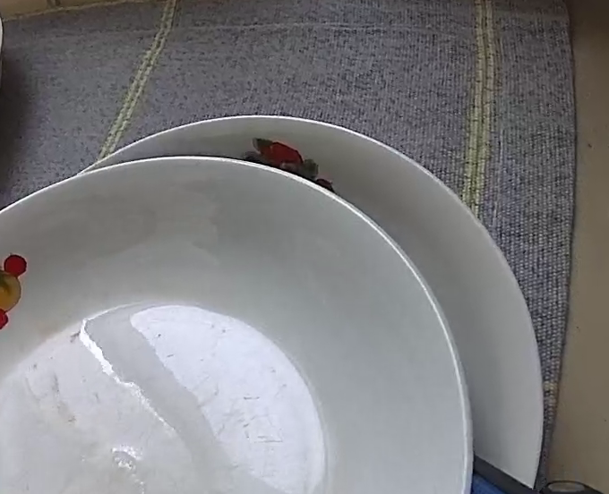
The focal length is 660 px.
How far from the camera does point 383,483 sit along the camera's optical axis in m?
0.13

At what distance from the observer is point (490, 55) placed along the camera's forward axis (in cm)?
23.2

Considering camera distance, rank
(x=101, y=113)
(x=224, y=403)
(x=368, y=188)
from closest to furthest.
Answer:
(x=224, y=403) < (x=368, y=188) < (x=101, y=113)

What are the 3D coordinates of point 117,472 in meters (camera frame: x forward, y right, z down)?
(0.152, -0.045, 0.055)

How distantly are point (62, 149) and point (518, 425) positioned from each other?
0.22m

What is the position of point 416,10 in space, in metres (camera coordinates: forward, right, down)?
(0.252, 0.046, -0.093)

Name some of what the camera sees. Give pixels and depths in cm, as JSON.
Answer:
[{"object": "grey mat", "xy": [321, 50], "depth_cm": 25.5}]

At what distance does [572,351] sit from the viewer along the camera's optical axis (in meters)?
0.17

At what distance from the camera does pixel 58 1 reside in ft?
1.10

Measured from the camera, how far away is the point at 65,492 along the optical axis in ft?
0.50

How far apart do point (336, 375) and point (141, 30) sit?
0.22m

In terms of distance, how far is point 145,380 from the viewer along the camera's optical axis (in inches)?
6.33

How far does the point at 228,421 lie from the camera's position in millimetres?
152

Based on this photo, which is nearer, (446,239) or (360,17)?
(446,239)

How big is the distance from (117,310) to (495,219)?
0.374ft

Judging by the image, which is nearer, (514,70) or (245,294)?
(245,294)

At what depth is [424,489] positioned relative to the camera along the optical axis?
0.12 metres

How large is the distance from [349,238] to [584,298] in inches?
3.36
